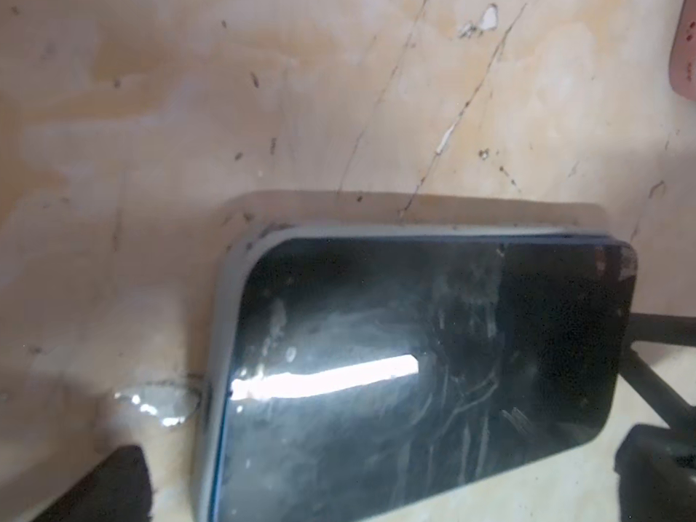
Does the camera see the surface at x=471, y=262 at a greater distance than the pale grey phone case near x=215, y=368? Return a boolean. True
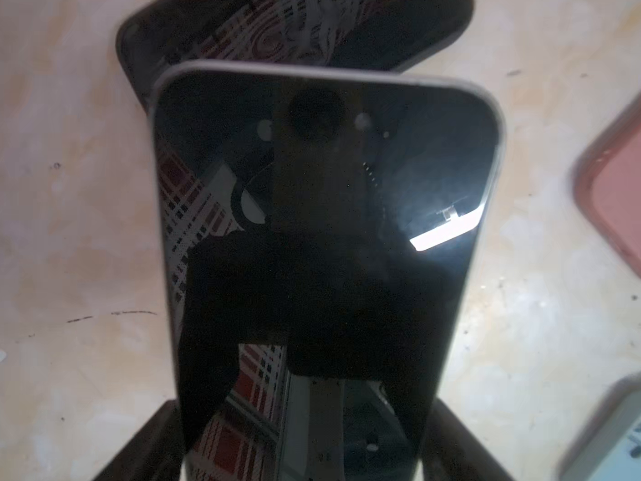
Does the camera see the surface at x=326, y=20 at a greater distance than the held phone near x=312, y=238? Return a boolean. True
